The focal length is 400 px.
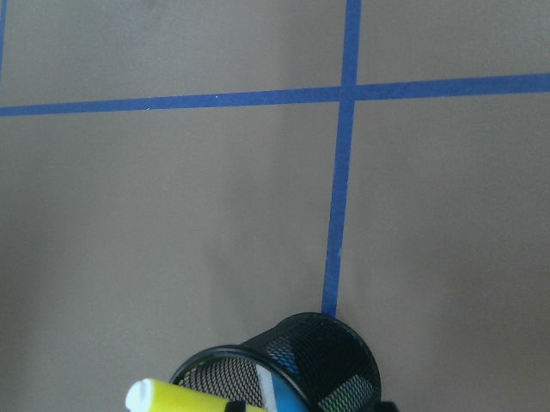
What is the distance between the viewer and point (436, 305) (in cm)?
22.7

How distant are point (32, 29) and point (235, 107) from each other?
10.82 inches

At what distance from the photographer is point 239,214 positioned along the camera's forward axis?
0.289 meters

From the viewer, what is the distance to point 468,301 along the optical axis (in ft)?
0.722

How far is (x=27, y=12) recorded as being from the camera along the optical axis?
416 millimetres

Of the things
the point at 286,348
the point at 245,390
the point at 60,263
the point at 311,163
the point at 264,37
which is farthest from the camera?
the point at 60,263

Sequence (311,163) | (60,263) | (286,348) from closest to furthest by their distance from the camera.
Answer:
1. (286,348)
2. (311,163)
3. (60,263)

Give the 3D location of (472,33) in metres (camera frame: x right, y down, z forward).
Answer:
(0.112, -0.097, 0.224)

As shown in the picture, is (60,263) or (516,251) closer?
(516,251)

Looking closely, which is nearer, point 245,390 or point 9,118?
point 245,390

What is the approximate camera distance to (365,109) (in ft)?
0.820

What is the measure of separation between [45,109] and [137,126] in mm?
129

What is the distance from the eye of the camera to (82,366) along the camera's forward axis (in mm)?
356

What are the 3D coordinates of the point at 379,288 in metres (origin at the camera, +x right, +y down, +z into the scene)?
(0.064, 0.052, 0.242)

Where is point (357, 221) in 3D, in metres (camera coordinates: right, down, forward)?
(0.052, 0.011, 0.250)

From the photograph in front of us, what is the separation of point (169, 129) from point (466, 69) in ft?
0.714

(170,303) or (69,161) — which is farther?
(69,161)

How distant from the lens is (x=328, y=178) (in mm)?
259

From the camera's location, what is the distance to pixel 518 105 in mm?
213

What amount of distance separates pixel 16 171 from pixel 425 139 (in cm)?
40.1

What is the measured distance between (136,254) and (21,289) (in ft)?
0.529

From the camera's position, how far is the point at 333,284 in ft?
0.837

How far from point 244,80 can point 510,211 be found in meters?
0.194
